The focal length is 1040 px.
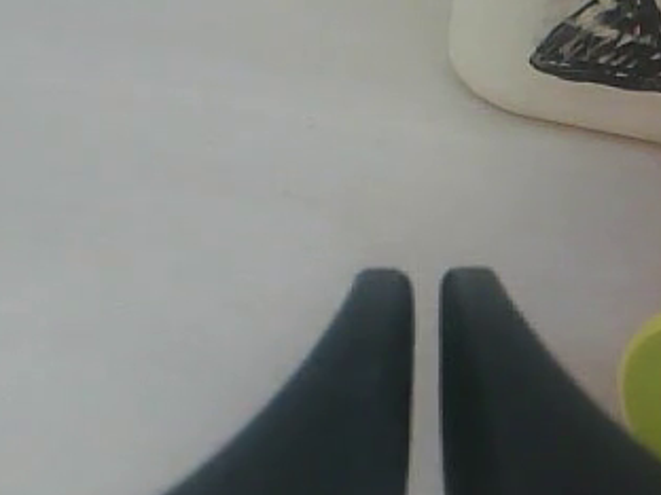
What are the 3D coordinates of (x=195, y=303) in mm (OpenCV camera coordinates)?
(-46, 19, 375)

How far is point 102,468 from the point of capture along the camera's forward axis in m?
0.324

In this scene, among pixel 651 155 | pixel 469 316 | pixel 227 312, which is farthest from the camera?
pixel 651 155

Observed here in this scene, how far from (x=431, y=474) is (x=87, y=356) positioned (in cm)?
24.9

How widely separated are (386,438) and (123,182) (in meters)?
0.350

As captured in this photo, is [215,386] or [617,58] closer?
[215,386]

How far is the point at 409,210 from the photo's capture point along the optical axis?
1.385 feet

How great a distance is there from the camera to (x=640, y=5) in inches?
16.46

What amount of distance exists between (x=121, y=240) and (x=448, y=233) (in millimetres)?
123

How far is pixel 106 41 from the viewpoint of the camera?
19.50 inches

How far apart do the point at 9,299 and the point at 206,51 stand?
6.82 inches

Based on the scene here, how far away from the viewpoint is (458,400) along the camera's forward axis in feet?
0.311

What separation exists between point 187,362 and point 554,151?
198 millimetres

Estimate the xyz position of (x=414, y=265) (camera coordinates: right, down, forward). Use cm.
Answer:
(3.2, 0.7, 39.9)

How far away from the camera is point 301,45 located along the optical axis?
1.671 feet

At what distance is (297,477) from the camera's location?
0.248 ft

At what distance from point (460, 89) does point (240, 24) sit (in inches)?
4.59

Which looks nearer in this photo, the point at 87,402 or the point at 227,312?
the point at 87,402

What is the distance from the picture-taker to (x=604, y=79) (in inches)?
17.67

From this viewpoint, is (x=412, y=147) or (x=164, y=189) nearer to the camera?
(x=164, y=189)

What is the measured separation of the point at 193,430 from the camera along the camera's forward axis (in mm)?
336

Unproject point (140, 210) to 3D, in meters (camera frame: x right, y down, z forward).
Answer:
(-0.071, -0.015, 0.408)

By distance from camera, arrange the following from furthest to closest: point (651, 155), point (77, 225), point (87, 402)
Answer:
point (651, 155)
point (77, 225)
point (87, 402)
